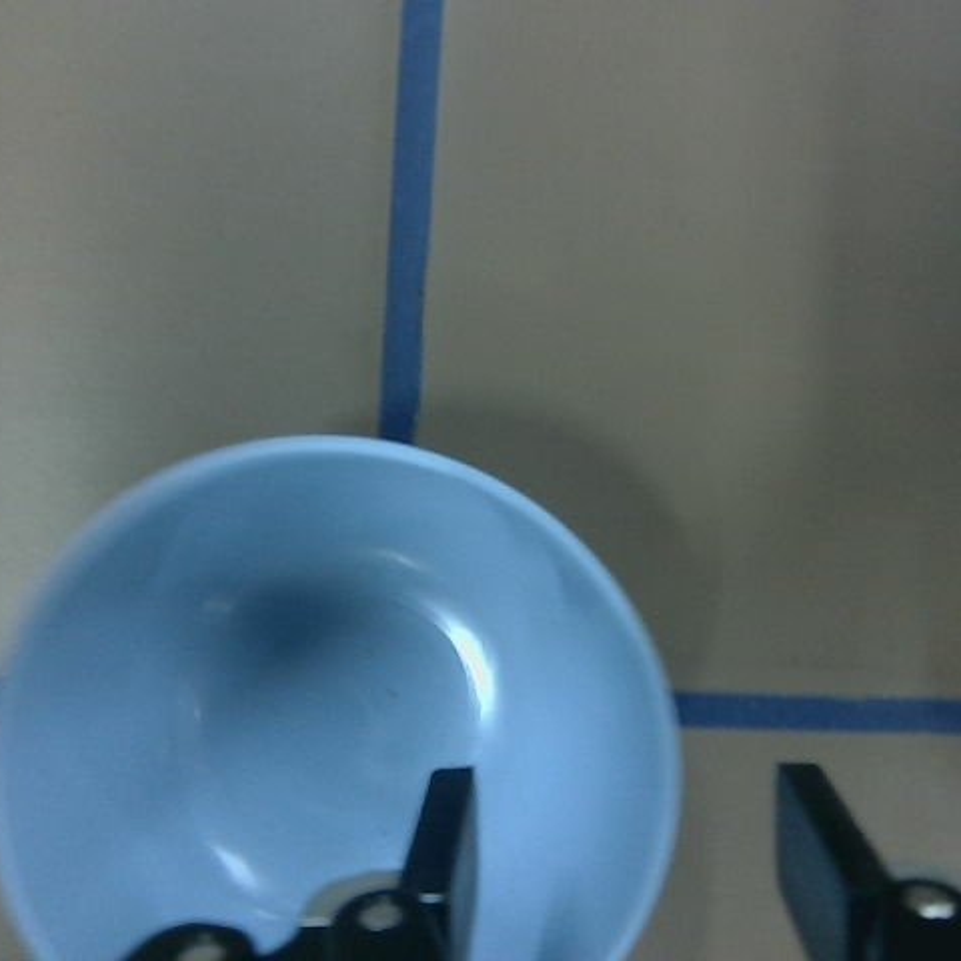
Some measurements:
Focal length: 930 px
Gripper-to-blue bowl at 299,625 alignment offset, please.
=> Shift 3 inches to the left and 1 inch up.
Still short of the blue bowl at 299,625 after the jaws advance 7.2 inches straight ahead? (Y/N)
=> N
